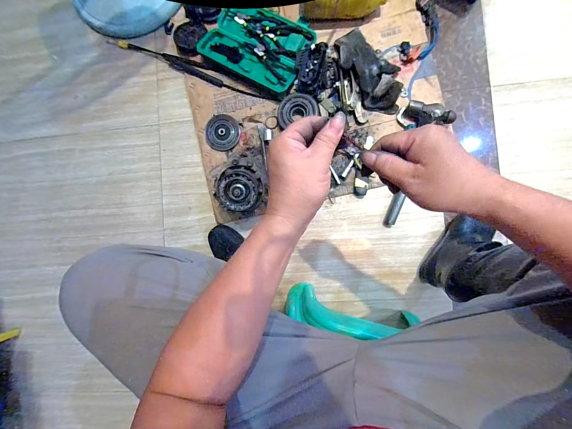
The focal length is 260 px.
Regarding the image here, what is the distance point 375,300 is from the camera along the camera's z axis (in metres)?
0.722

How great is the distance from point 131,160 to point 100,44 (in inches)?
16.24

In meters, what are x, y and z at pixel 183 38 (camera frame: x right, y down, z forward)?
(-0.312, -0.539, 0.801)

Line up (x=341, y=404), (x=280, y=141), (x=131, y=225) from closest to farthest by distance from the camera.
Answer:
(x=280, y=141) < (x=341, y=404) < (x=131, y=225)

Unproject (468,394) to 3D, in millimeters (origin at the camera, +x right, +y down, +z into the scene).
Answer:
(220, 217, 315)

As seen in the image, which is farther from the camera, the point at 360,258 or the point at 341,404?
the point at 360,258

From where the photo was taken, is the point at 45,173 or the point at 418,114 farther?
the point at 45,173

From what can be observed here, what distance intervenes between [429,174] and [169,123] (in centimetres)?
80.8

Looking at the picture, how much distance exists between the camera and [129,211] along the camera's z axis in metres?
0.839

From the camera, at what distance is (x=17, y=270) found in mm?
870

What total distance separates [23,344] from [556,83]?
1697 mm

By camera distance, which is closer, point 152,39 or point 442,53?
point 442,53

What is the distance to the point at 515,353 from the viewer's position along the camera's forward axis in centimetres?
30.5

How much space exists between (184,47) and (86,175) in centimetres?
51.8

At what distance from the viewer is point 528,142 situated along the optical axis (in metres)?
0.717

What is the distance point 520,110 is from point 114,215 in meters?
1.224

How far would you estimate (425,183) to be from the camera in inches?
9.57

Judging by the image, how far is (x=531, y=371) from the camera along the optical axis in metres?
0.293

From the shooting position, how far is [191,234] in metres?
0.790

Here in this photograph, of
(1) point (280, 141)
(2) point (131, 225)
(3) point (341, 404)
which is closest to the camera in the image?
(1) point (280, 141)

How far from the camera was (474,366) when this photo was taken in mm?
321

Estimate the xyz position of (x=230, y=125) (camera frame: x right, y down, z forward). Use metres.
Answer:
(-0.165, -0.263, 0.777)

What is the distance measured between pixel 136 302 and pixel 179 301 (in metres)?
0.047
